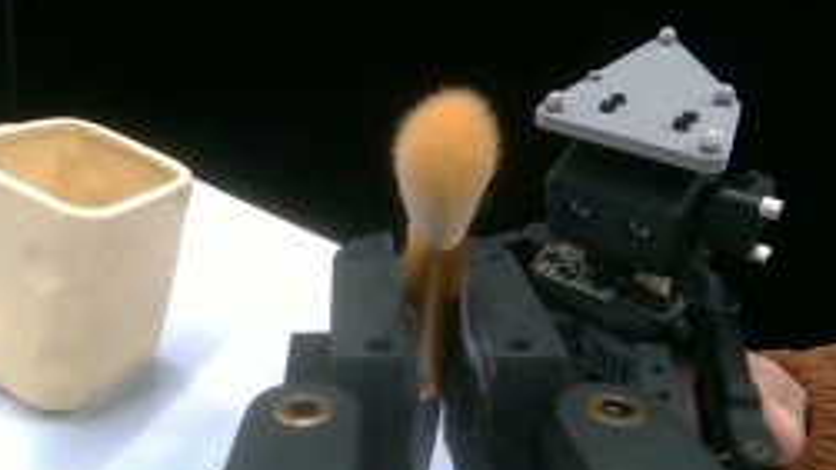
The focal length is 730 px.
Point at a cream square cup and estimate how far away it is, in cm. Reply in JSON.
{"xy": [61, 258], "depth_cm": 29.1}
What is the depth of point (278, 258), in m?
0.529
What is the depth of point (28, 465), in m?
0.308
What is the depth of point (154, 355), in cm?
39.5
